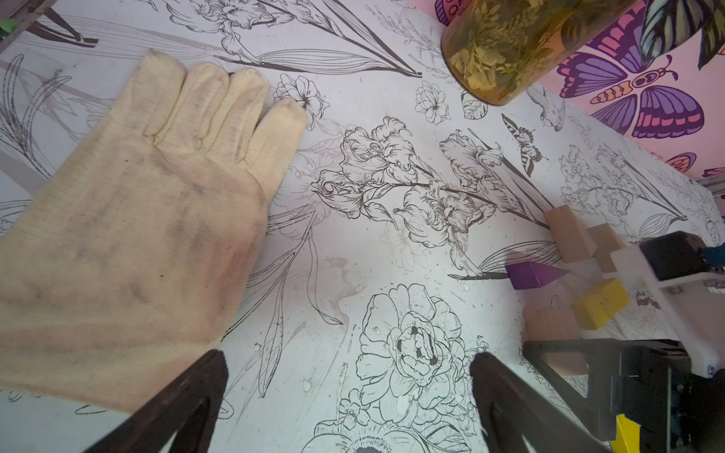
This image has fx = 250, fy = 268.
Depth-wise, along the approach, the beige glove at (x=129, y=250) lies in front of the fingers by 7.9 cm.
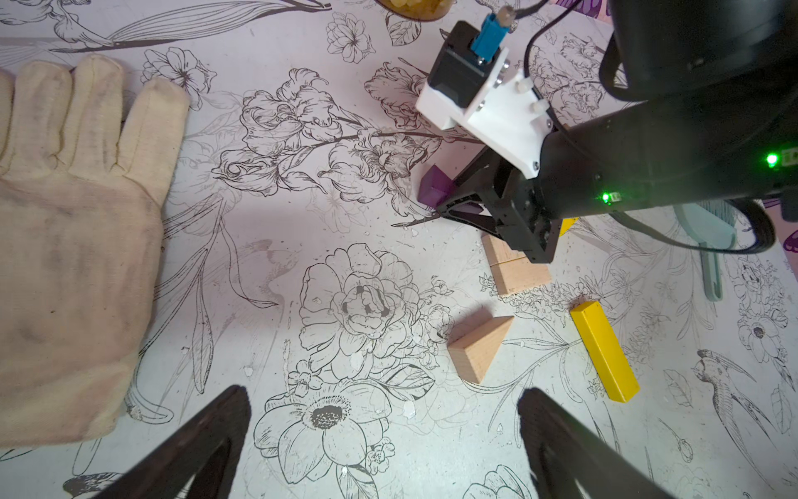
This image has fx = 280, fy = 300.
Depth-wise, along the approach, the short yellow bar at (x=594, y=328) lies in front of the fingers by 16.0 cm.
